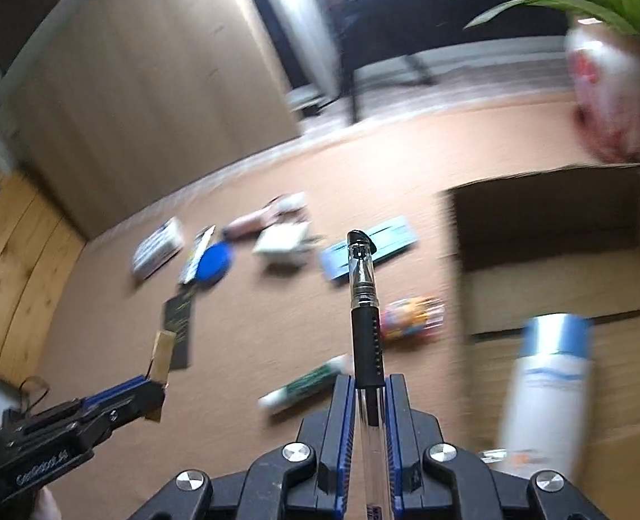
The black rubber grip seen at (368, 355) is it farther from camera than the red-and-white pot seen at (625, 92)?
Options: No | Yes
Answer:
No
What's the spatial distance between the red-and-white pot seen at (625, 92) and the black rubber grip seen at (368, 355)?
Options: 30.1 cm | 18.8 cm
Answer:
30.1 cm
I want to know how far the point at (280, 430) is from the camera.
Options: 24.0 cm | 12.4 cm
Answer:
24.0 cm
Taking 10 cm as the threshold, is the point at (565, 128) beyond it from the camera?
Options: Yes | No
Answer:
Yes
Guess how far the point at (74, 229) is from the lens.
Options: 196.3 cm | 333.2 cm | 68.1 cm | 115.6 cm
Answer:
68.1 cm
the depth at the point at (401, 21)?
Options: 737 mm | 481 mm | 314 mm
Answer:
481 mm
